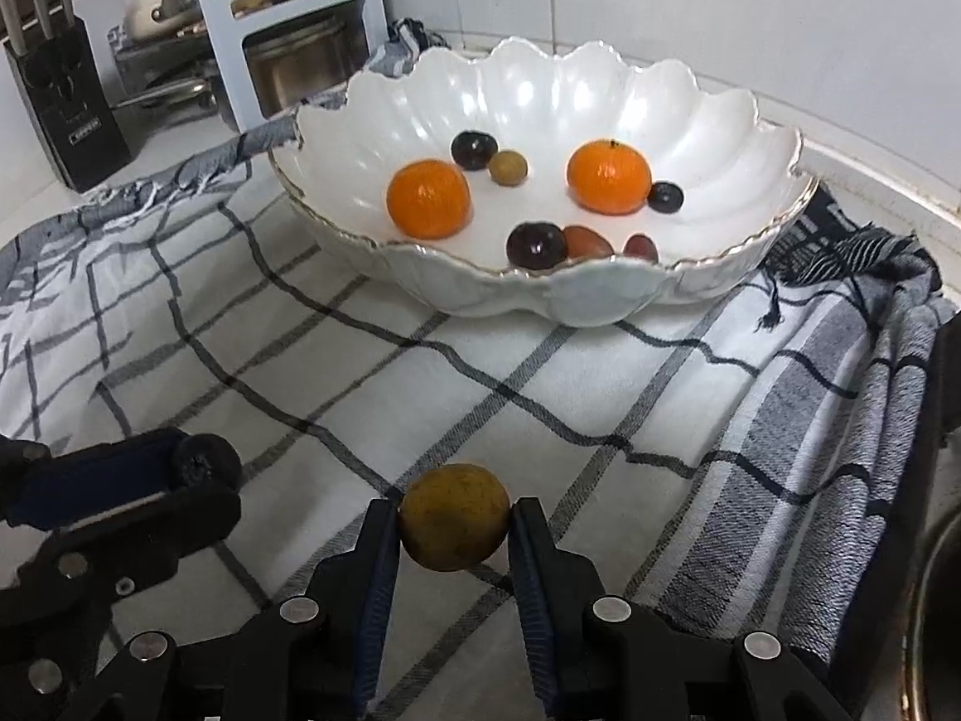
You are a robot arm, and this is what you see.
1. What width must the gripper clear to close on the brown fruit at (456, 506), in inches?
1.0 in
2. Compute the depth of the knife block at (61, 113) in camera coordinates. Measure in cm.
39.2 cm
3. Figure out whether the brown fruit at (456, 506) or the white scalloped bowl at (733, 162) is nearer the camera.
the brown fruit
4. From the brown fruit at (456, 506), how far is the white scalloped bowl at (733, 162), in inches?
10.6 in
